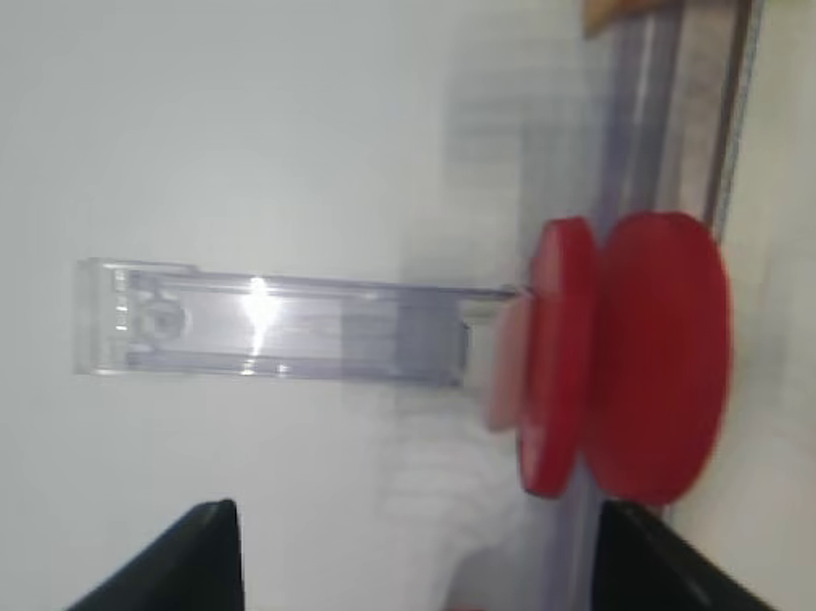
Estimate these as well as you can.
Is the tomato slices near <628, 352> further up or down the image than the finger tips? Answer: up
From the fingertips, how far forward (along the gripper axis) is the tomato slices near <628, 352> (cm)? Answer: 9.3 cm
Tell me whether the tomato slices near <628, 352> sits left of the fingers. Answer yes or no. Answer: no
